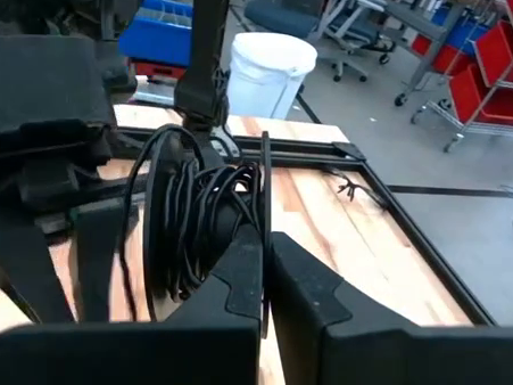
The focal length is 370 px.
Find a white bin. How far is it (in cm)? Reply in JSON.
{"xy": [272, 56], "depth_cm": 172.2}
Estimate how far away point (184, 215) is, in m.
0.12
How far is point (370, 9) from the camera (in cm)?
347.3
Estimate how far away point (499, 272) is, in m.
1.91
